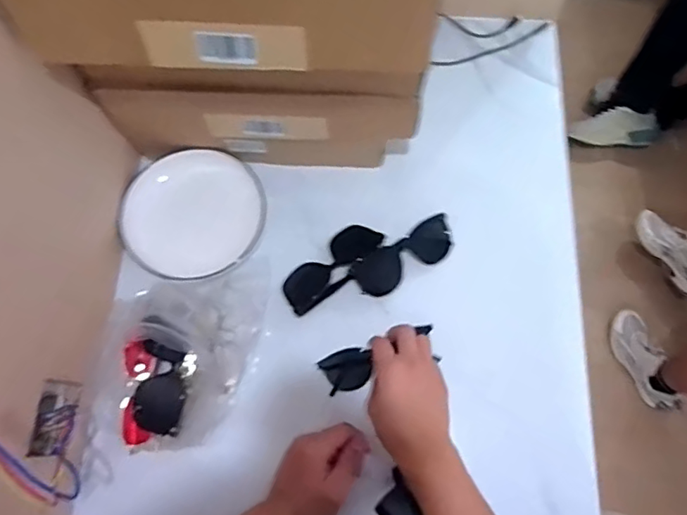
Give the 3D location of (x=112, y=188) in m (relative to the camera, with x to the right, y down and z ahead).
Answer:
(-0.278, -0.085, 0.685)

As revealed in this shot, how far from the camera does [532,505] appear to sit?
1.956 feet

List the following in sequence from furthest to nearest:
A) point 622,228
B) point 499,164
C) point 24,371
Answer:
point 622,228 > point 499,164 > point 24,371

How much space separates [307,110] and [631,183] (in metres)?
1.443

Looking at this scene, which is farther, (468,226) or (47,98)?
(468,226)

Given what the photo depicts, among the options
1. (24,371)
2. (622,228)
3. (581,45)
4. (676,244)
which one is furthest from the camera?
(581,45)

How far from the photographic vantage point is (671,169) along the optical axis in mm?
1554

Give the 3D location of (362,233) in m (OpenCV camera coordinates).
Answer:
(0.026, -0.032, 0.694)

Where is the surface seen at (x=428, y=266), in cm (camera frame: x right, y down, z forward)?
(11.1, 1.1, 68.8)

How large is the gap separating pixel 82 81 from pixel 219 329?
0.308 meters

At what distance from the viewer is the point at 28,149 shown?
585mm

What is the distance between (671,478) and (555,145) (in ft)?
3.968

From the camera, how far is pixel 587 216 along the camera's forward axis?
70.97 inches

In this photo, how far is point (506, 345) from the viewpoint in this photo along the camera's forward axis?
2.136ft

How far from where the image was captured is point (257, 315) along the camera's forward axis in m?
0.676

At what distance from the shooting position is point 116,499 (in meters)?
0.628

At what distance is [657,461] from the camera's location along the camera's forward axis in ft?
4.778

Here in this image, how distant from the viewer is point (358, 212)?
0.714 metres

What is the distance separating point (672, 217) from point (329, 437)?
142.9cm

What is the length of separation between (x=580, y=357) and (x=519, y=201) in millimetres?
212

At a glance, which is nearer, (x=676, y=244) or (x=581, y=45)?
(x=676, y=244)

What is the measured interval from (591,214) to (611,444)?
0.755 meters

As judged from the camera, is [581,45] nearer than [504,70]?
No
